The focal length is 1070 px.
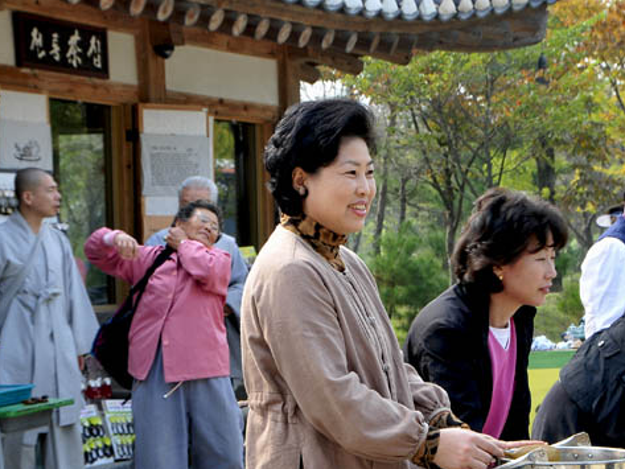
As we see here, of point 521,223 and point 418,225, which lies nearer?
point 521,223

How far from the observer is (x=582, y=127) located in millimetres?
16758

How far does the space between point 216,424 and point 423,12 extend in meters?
3.24

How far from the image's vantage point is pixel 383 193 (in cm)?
2177

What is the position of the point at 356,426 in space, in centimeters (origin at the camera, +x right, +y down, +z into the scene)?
(8, 37, 206)

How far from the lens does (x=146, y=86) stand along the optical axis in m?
7.70

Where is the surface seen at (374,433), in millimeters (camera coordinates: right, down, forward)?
(120, 385, 2066)

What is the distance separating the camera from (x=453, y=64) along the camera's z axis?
15.9 metres

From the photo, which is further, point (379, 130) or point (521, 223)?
point (521, 223)

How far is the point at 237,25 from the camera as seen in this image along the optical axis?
22.3 feet

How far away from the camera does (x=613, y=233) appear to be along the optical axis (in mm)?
4081

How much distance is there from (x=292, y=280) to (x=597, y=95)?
55.9ft

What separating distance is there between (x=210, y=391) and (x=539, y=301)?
338cm

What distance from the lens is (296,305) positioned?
6.98 ft

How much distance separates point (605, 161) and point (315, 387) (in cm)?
1638

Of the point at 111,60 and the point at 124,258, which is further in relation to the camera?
the point at 111,60

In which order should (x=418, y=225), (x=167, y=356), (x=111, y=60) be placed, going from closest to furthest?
1. (x=167, y=356)
2. (x=111, y=60)
3. (x=418, y=225)

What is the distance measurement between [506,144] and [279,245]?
50.0 feet

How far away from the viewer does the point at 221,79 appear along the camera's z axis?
832 centimetres

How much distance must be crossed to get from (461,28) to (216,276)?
3.13m

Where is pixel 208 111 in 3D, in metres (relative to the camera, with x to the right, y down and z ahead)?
(-0.78, -0.92, 8.13)

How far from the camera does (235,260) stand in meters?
6.72

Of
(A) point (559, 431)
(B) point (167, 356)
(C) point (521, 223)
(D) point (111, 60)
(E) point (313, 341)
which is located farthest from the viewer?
(D) point (111, 60)
